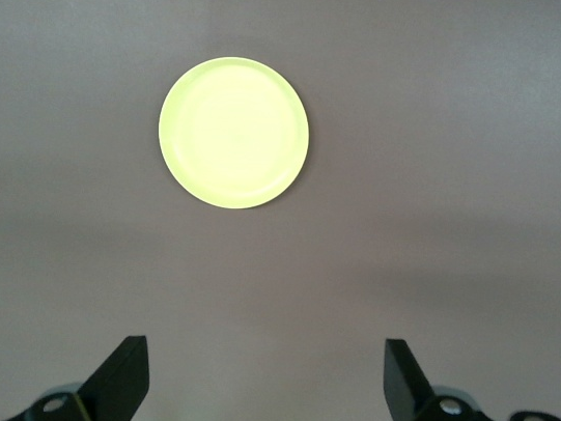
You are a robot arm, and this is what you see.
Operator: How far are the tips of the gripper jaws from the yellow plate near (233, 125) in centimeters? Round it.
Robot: It's 38 centimeters.
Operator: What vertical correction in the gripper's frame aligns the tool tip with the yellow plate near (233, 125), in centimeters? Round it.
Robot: Go 12 centimeters up.
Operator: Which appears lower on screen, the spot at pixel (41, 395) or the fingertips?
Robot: In the 2D image, the spot at pixel (41, 395) appears lower than the fingertips.
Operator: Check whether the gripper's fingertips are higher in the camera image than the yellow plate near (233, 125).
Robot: No.
